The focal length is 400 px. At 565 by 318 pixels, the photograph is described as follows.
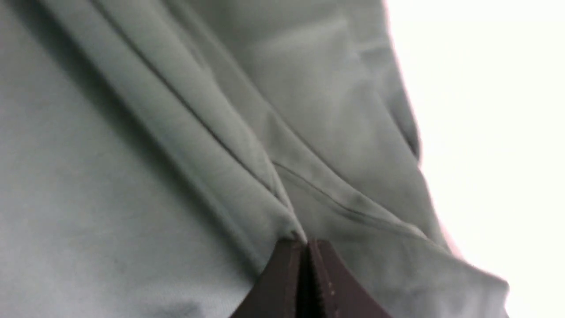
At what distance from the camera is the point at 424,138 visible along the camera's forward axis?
0.22m

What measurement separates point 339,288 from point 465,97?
0.588 ft

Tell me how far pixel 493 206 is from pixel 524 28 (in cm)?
11.3

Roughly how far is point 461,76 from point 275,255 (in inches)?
7.05

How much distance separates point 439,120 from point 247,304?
17.6 cm

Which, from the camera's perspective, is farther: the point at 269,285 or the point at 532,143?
the point at 532,143

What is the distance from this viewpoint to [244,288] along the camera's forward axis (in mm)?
149

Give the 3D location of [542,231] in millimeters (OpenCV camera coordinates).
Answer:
(141, 36, 225)

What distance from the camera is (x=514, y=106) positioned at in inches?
9.23

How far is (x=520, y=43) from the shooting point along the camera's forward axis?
9.55 inches

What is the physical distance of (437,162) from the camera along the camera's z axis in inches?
8.52

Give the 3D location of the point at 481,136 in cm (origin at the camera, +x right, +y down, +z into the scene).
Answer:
(10.7, -1.7, 22.6)

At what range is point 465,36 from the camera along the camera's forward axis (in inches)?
9.25

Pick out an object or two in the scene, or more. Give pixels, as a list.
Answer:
- cloth (238, 168)

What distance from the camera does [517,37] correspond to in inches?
9.56

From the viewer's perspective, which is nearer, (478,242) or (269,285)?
(269,285)

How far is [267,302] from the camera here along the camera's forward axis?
0.08 metres

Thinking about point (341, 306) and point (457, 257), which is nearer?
point (341, 306)
